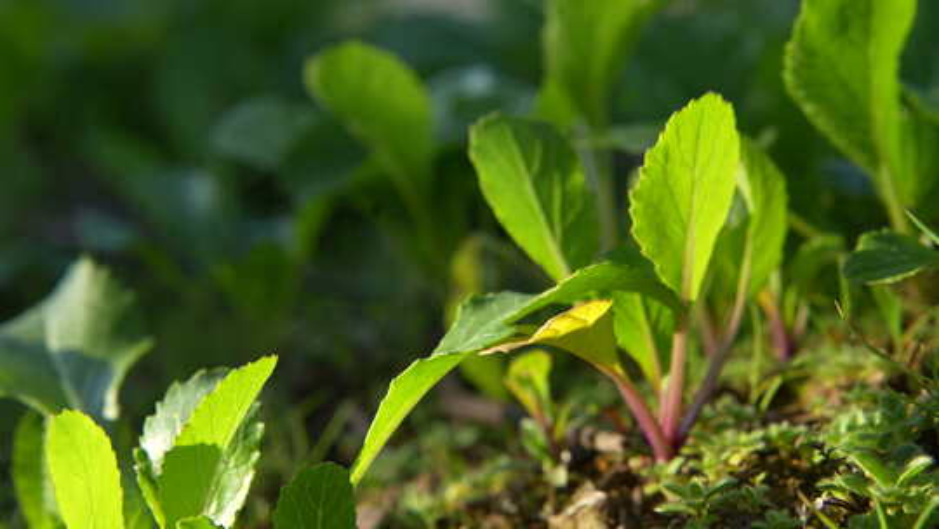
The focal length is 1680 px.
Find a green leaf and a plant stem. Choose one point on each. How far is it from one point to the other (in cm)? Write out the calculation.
Green leaf: at (494, 331), depth ≈ 45.8 cm
Plant stem: at (719, 355), depth ≈ 52.5 cm
Difference across the image ≈ 7.2 cm
Depth difference = 52.5 - 45.8 = 6.7 cm
Total distance = √(difference across the image² + depth difference²) = √(7.2² + 6.7²) = 9.8 cm
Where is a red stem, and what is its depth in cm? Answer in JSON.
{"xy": [675, 383], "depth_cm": 50.6}
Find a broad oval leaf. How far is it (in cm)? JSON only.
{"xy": [687, 192], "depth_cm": 48.1}
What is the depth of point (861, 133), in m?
0.549
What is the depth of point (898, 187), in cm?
55.8
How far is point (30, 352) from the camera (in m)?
0.583
